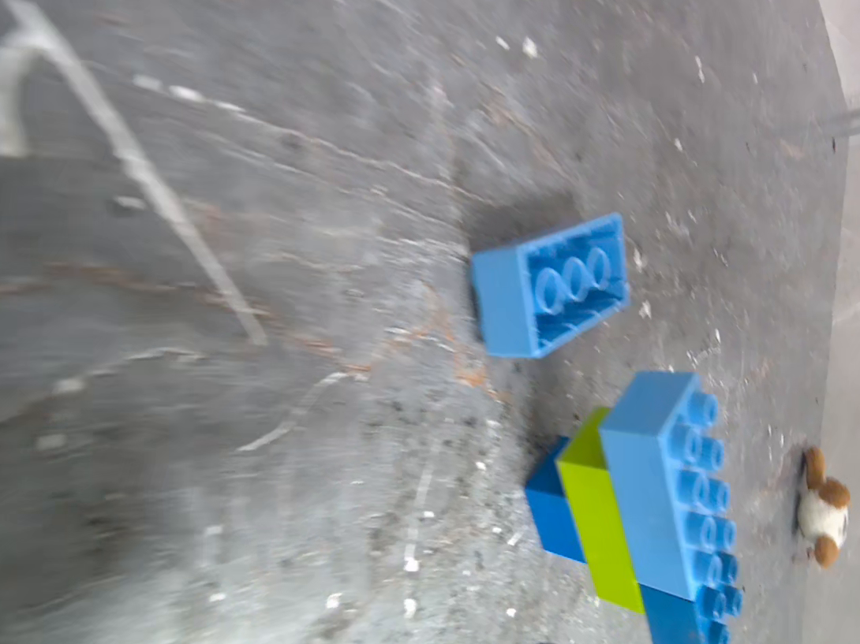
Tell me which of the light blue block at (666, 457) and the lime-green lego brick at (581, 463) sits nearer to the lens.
light blue block

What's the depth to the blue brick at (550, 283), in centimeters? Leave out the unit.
17.0

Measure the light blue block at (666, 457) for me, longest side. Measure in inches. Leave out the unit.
2.8

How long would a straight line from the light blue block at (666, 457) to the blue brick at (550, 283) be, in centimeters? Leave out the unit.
6.1

